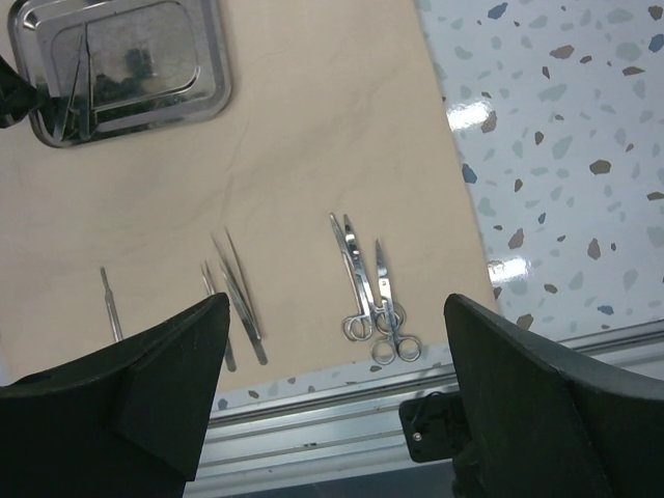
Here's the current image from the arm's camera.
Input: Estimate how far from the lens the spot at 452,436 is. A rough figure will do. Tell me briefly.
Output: Around 439 millimeters.
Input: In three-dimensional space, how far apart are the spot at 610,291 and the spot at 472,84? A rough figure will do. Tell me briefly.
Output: Around 246 millimeters, point to point.
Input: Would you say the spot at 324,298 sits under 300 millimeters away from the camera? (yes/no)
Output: No
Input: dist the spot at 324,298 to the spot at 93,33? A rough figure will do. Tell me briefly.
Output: That's roughly 385 millimeters.
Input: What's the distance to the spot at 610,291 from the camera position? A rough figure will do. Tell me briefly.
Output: It's about 403 millimeters away.
